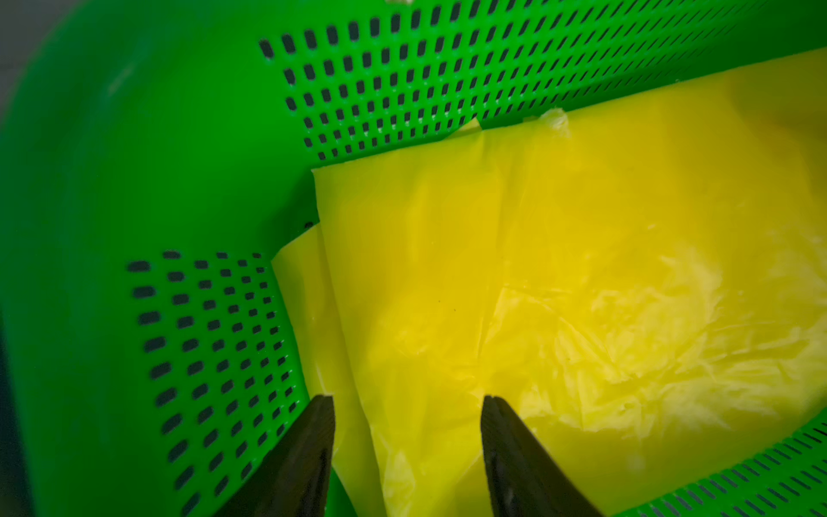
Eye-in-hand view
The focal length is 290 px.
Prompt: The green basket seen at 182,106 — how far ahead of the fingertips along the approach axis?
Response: About 30mm.

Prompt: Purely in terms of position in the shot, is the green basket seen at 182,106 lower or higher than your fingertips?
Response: In the shot, the green basket seen at 182,106 appears higher than the fingertips.

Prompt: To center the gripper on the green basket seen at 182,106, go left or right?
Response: Left, that's it.

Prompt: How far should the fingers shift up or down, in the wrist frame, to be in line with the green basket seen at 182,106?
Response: That's 86mm up, gripper frame.

